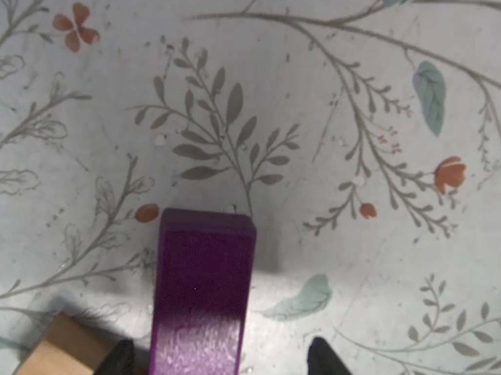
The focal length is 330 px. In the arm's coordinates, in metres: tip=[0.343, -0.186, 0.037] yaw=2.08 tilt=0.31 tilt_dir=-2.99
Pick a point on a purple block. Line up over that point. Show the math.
Purple block: pixel (199, 308)
Spot straight below the gripper: (216, 344)
Offset right in the image ≈ -0.005 m
Offset up in the image ≈ 0.012 m
Image right, in the arm's axes = (cos(yaw), sin(yaw)) = (cos(2.08), sin(2.08)) = (-0.487, 0.873)
Image up, in the arm's axes = (-sin(yaw), cos(yaw)) = (-0.873, -0.487)
Move = offset right · image right + offset up · image up = -0.005 · (-0.487, 0.873) + 0.012 · (-0.873, -0.487) = (-0.008, -0.010) m
Target = tip + move = (0.343, -0.186) + (-0.008, -0.010) = (0.335, -0.196) m
Distance to move = √((-0.008)² + (-0.010)²) = 0.013 m
Lined up before the move (within 0.02 m)? 0.013 < 0.02, so yes
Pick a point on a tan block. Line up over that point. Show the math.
Tan block: pixel (63, 364)
Spot straight below the gripper: (216, 344)
Offset right in the image ≈ -0.045 m
Offset up in the image ≈ -0.006 m
Image right, in the arm's axes = (cos(yaw), sin(yaw)) = (cos(2.08), sin(2.08)) = (-0.487, 0.873)
Image up, in the arm's axes = (-sin(yaw), cos(yaw)) = (-0.873, -0.487)
Move = offset right · image right + offset up · image up = -0.045 · (-0.487, 0.873) + (-0.006) · (-0.873, -0.487) = (0.027, -0.036) m
Target = tip + move = (0.343, -0.186) + (0.027, -0.036) = (0.370, -0.222) m
Distance to move = √(0.027² + (-0.036)²) = 0.045 m
Lined up before the move (within 0.02 m)? 0.045 ≥ 0.02, so no
